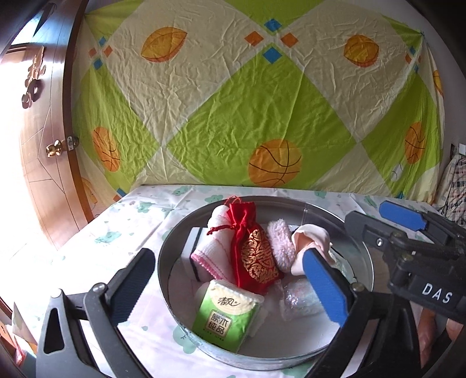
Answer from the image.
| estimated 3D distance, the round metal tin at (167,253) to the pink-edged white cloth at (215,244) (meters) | 0.07 |
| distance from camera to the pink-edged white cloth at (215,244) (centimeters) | 19 |
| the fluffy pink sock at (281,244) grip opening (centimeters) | 3 |
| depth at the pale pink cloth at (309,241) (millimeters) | 176 |
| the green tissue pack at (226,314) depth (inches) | 5 |
